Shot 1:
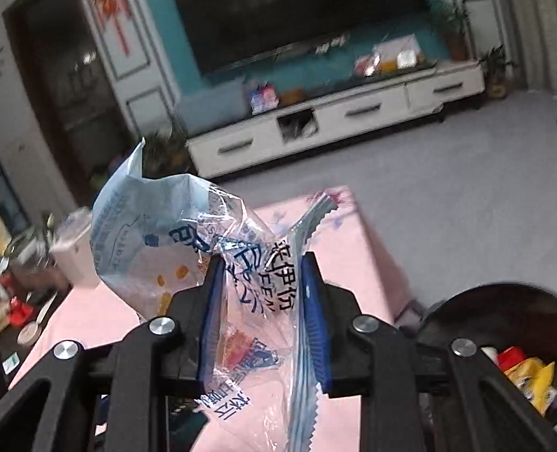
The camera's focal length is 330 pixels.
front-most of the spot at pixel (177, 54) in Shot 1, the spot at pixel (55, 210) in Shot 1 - the spot at pixel (177, 54) in Shot 1
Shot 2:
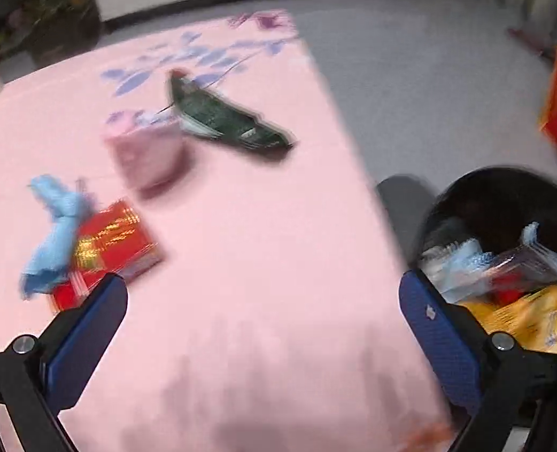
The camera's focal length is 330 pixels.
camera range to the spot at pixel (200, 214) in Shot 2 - 0.8 feet
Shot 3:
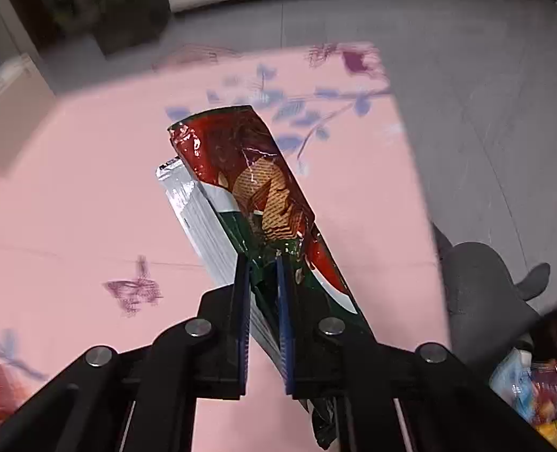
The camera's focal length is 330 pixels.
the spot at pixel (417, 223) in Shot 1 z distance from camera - 3.9 feet
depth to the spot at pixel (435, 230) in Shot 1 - 3.7 feet
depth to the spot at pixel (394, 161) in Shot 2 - 2.7 feet
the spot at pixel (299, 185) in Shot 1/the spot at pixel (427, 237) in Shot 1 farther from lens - the spot at pixel (299, 185) in Shot 1
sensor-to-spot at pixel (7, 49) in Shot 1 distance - 6.2 feet
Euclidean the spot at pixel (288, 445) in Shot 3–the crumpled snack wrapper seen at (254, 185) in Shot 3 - 0.6 feet
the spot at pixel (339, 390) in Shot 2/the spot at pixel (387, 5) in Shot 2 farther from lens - the spot at pixel (387, 5) in Shot 2
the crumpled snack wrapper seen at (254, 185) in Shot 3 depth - 0.4 feet
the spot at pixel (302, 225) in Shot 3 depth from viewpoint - 0.4 feet
